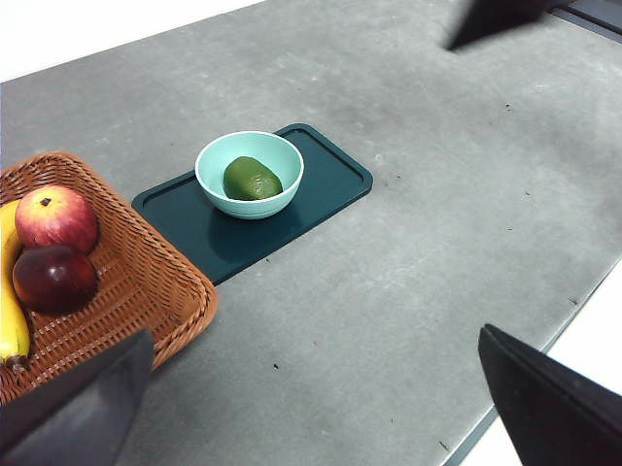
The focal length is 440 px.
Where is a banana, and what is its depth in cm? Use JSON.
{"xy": [9, 310], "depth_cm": 38.3}
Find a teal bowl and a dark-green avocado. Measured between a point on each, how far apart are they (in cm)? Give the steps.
Teal bowl: at (280, 155), depth ≈ 51.9 cm
Dark-green avocado: at (253, 180), depth ≈ 48.8 cm
Difference across the image ≈ 4.2 cm
Depth difference = 51.9 - 48.8 = 3.1 cm
Distance = √(difference across the image² + depth difference²) = √(4.2² + 3.1²) = 5.2 cm
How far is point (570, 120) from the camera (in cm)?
67.1
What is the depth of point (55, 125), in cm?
60.9
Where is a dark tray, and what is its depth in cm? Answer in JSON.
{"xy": [331, 184], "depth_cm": 55.5}
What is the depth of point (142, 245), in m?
0.423
